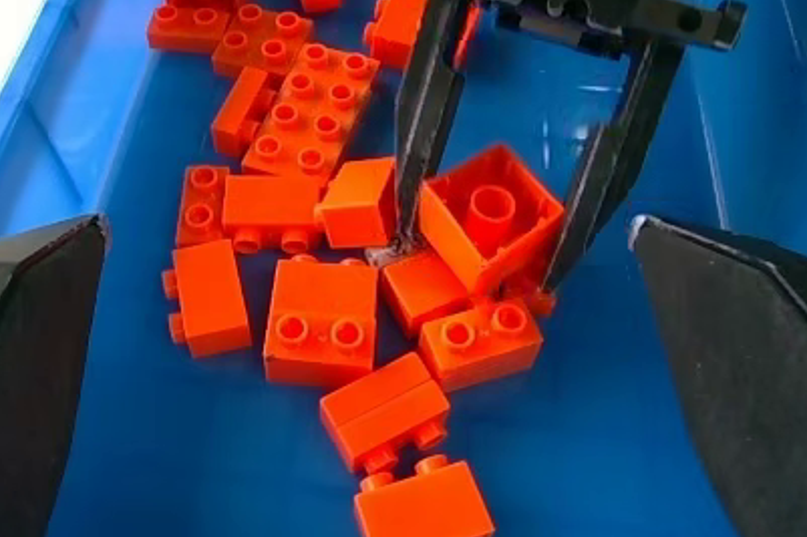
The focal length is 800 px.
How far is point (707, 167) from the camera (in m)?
0.255
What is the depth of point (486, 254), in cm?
21.3
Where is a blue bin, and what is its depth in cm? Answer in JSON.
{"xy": [206, 497], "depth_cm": 20.5}
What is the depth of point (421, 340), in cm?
21.5
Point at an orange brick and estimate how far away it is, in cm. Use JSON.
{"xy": [423, 517], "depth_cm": 18.6}
